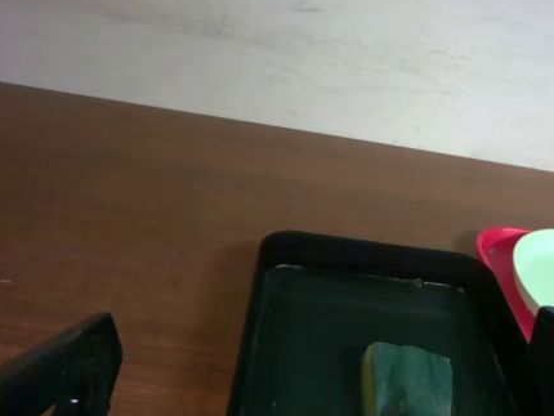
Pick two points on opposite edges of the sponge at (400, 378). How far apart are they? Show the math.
Physical size ≈ 5.8 cm
Endpoints: (361, 378), (451, 378)
Apparent size = 451 - 361 = 90 px
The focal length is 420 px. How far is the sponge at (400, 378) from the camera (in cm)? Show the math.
Distance = focal length * physical size / apparent size = 420 * 5.8 / 90 = 27.1 cm
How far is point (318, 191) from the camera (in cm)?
48.2
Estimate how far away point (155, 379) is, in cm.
25.6
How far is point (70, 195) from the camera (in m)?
0.398
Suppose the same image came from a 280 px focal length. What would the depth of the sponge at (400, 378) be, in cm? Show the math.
Distance = focal length * physical size / apparent size = 280 * 5.8 / 90 = 18.0 cm
